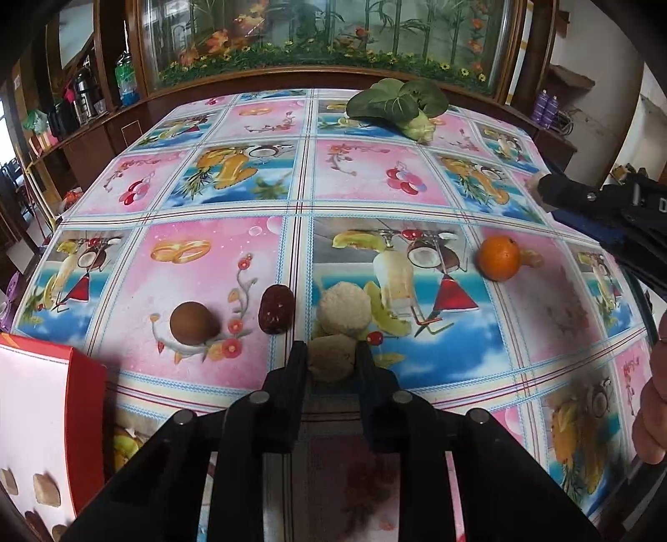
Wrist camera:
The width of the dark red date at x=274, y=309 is 1.8 cm.
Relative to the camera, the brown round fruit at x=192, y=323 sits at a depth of 11.4 cm.
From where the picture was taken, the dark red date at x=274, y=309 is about 12.8 cm away.
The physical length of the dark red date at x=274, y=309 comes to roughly 2.7 cm.
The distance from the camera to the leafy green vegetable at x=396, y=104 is 27.0 cm.
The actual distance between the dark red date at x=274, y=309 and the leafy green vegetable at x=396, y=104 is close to 30.6 cm.
